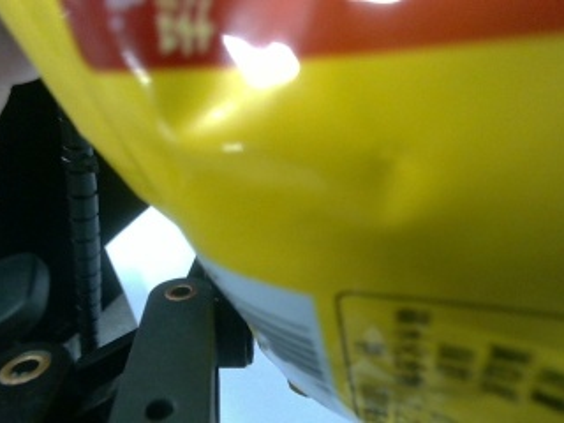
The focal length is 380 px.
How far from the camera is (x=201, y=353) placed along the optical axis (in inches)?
2.85

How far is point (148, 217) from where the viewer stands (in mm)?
409

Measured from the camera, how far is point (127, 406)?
0.06 meters

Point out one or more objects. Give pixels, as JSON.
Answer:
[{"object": "bag", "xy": [402, 177]}]

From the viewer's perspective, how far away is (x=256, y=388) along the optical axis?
0.23 m

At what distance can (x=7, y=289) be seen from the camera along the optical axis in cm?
25.1

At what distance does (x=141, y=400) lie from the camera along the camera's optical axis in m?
0.06

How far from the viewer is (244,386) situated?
0.23m

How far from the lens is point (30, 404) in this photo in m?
0.06

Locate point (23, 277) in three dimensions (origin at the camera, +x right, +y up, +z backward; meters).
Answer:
(-0.176, -0.045, -0.258)

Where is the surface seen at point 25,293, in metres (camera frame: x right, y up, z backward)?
(-0.167, -0.053, -0.247)
